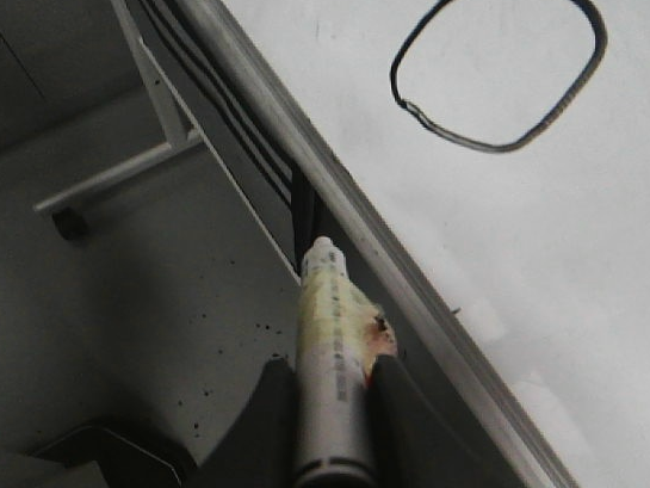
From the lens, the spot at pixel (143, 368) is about 112.9 centimeters away.
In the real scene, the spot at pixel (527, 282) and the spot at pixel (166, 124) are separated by 100.5 centimeters, point to point.
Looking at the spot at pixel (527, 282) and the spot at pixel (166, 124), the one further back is the spot at pixel (166, 124).
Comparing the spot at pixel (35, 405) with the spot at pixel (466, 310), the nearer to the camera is the spot at pixel (466, 310).
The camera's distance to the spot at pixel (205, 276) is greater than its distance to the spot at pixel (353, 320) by 106.3 centimeters.
